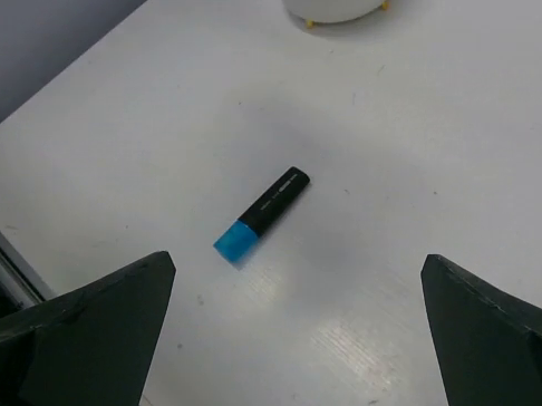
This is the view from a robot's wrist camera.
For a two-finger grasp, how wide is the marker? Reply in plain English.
The marker measures 1.0 inches across.
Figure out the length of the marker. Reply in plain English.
The estimate for the length of the marker is 4.1 inches.
